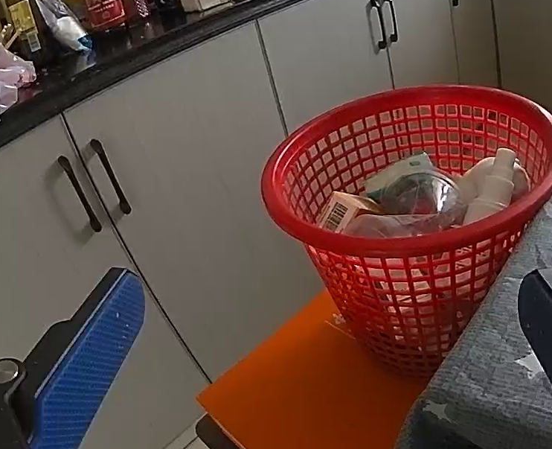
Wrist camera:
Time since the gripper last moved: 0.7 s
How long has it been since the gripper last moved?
It has been 0.7 s since the gripper last moved.
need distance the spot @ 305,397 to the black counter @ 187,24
587 millimetres.
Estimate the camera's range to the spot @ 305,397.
365 millimetres.
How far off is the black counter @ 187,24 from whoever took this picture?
682 millimetres.
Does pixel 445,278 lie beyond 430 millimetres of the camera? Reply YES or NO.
NO.
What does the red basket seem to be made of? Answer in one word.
Plastic
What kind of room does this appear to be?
A kitchen
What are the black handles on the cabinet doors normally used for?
Pulling the doors open
